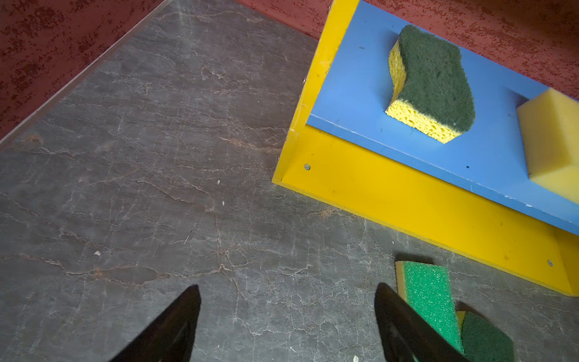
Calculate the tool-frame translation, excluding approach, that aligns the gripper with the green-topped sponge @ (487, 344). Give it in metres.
Move 0.245 metres right and 0.191 metres down.
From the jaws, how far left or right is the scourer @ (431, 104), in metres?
Estimate: 0.124 metres right.
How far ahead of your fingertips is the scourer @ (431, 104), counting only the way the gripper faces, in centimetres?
It's 11.7 centimetres.
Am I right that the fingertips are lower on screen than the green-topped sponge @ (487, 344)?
No.
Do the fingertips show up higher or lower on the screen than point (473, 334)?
In the shot, the fingertips appear higher than point (473, 334).
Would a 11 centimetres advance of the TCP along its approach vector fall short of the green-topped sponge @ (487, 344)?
No.
